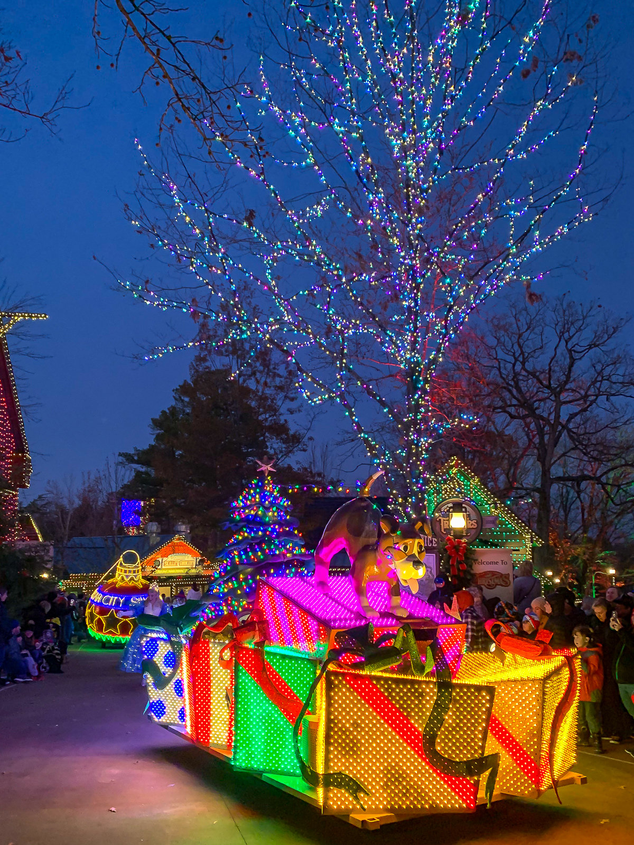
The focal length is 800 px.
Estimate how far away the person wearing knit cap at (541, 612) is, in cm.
877.3
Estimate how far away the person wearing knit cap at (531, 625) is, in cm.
847.7
